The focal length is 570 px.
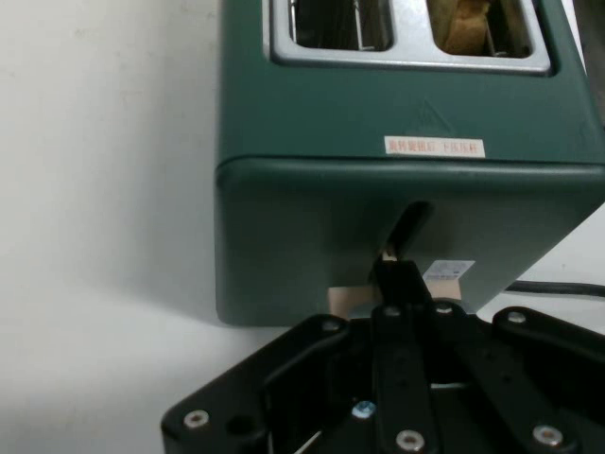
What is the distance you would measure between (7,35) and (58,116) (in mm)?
71

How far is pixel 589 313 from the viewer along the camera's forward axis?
29.9 centimetres

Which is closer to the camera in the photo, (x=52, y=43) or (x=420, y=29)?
(x=420, y=29)

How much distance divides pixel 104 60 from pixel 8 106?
0.200ft

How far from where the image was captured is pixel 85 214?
0.982ft

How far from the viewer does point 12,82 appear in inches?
13.13

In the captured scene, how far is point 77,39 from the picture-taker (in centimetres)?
35.3

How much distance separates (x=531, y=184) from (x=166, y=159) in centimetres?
21.8

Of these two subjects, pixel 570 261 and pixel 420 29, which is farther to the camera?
pixel 570 261

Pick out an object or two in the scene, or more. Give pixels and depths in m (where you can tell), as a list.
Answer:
- bread [463, 28]
- toaster [378, 202]: 0.156 m
- beige lever [342, 301]

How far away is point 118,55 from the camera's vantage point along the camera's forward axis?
13.84 inches

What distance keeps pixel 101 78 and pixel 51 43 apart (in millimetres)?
40

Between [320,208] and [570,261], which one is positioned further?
[570,261]

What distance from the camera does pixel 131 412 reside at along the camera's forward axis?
249 mm

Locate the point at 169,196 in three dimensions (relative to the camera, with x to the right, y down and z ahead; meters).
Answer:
(-0.072, -0.016, 0.310)

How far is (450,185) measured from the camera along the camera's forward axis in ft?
0.499

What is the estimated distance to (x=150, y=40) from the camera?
0.360 m

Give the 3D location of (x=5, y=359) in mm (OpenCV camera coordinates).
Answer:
(-134, 60, 260)
